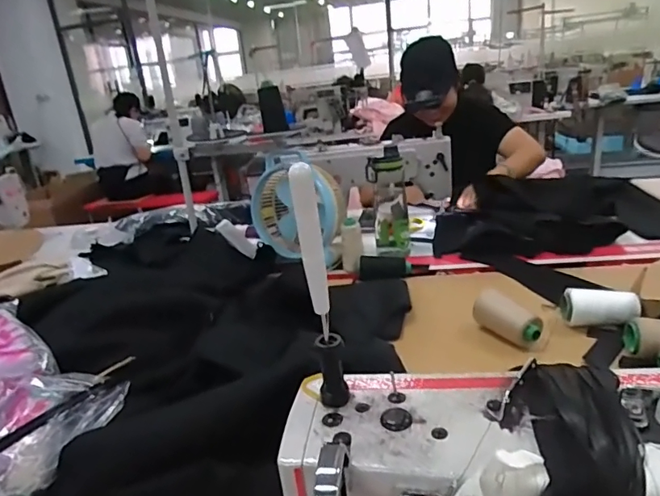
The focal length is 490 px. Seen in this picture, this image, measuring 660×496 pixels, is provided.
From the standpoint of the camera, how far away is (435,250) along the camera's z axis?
108.6cm

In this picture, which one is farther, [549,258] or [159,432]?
[549,258]

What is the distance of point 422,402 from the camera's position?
0.908ft

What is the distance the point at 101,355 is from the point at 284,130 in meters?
0.548

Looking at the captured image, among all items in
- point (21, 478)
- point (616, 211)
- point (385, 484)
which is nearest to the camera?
point (385, 484)

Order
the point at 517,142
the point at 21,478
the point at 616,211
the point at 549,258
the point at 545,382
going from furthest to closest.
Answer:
1. the point at 517,142
2. the point at 616,211
3. the point at 549,258
4. the point at 21,478
5. the point at 545,382

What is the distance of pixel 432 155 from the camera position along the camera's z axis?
3.916 ft

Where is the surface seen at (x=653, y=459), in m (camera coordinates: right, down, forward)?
(0.147, 0.096, 0.221)

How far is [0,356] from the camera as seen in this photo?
55.6 cm

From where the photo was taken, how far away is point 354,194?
178.1 centimetres

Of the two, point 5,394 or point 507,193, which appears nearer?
point 5,394

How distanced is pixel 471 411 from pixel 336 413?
75 millimetres

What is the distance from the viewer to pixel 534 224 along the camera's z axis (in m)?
1.044

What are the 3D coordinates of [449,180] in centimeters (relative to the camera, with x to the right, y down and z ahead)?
(29.7, -16.8, 121.5)

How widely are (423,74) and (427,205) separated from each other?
378 millimetres

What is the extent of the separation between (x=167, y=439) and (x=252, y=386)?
9.5 centimetres

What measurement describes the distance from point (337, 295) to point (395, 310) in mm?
100

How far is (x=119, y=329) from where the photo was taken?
69.7 centimetres

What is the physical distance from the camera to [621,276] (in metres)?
0.924

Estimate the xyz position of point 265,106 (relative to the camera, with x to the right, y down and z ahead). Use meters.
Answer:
(-0.128, -0.279, 0.958)

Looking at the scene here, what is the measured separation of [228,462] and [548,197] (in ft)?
3.615

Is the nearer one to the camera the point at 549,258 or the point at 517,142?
the point at 549,258

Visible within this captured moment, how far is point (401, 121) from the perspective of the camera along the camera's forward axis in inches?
61.04
